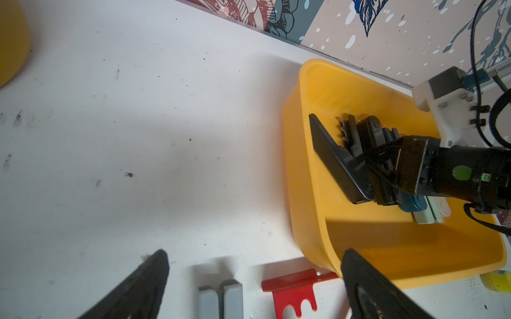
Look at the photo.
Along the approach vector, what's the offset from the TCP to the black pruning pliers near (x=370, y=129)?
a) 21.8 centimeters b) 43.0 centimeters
a
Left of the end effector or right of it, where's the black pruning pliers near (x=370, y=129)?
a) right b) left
a
